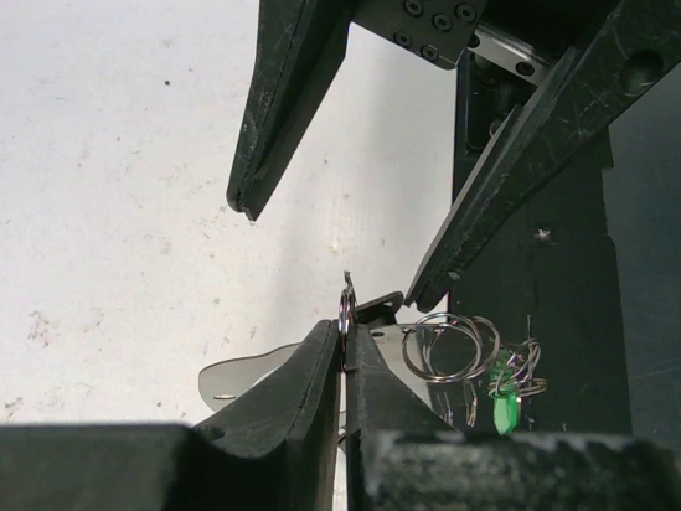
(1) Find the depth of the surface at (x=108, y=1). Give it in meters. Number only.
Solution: 0.658
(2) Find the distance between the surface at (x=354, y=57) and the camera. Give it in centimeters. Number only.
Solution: 55.9
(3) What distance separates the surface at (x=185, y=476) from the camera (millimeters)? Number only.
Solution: 37
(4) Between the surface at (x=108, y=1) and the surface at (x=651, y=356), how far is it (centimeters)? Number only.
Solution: 69.0
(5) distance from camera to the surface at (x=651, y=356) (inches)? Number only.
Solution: 15.2
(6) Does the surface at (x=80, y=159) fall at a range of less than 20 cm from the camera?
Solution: Nope
